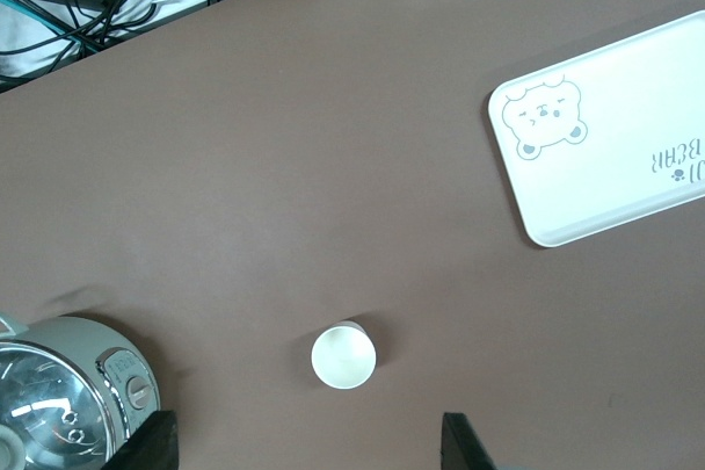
how far do I still have to push forward to be even with the cup 370 millimetres
Camera view: the cup left or right of the gripper? right
